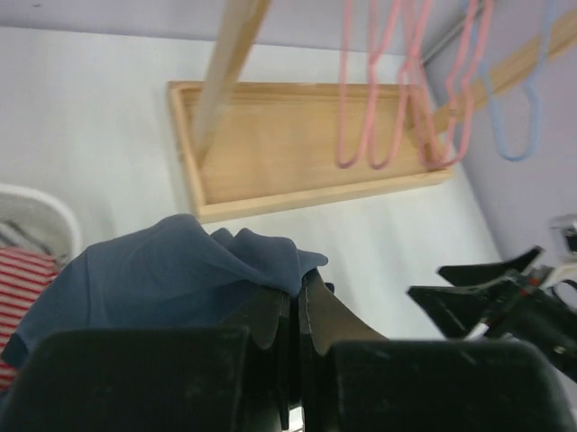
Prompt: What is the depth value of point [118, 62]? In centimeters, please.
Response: It's roughly 60.1 cm from the lens.

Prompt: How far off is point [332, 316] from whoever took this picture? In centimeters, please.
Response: The camera is 8.3 cm from point [332, 316].

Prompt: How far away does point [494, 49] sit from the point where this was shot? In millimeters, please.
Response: Around 782 mm.

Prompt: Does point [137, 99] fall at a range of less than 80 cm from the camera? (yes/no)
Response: yes

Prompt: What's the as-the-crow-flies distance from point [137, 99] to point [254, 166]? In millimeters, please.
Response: 227 mm

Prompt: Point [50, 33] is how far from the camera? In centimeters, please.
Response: Point [50, 33] sits about 56.9 cm away.

